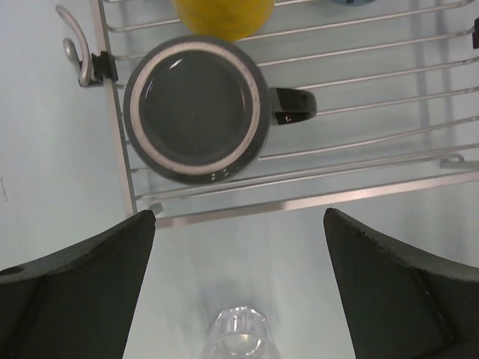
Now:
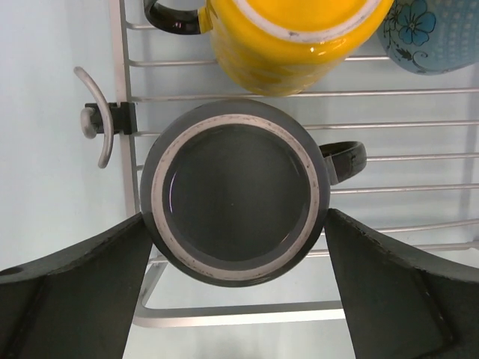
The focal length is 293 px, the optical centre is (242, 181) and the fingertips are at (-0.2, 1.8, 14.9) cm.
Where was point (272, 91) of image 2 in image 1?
[225, 31]
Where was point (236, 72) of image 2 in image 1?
[193, 19]
